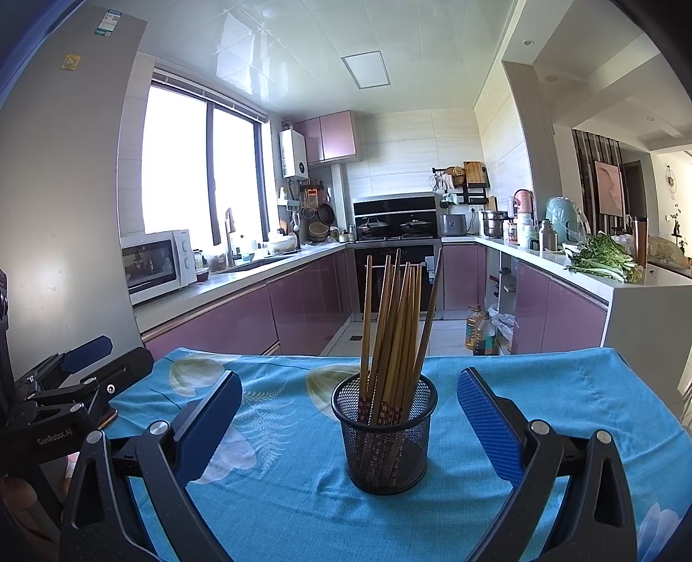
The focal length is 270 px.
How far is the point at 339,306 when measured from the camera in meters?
2.416

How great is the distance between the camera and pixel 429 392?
211 millimetres

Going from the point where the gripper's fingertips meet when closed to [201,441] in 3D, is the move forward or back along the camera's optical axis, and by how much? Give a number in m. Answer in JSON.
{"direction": "back", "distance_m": 0.056}

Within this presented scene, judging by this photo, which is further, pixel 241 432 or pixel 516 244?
pixel 516 244

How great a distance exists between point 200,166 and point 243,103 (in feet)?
2.659

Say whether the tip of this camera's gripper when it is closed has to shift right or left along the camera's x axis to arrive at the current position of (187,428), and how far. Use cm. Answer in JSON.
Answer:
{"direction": "left", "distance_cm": 5.5}

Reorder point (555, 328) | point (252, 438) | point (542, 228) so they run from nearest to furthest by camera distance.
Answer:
point (252, 438) < point (555, 328) < point (542, 228)

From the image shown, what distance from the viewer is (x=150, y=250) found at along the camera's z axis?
79.2 centimetres

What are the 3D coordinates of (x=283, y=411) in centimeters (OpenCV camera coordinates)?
(-9.0, 15.7, 34.2)

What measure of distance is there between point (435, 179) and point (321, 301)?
1.843 meters

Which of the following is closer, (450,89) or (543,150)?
(543,150)

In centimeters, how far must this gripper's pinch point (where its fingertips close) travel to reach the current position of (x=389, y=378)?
11.7

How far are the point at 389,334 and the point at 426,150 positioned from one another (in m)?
2.940

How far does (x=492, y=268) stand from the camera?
1805mm

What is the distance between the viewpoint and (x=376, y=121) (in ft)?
8.390

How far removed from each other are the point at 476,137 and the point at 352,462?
3205 mm

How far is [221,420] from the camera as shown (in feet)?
0.292

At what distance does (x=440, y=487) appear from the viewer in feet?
0.639

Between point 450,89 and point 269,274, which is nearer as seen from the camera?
point 269,274

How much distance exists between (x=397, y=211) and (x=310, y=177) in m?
1.112

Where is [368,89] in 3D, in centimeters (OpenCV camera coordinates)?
(19.5, -196.4, 191.2)

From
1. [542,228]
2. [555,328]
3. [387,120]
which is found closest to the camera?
[555,328]

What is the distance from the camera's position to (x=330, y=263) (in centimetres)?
222.8

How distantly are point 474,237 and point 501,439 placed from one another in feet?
8.159

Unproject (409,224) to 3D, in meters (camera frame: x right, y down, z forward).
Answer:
(0.591, -0.724, 2.440)

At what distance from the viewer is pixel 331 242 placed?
2780mm

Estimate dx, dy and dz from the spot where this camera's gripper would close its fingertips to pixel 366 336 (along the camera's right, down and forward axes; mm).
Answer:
(17, -1, 126)
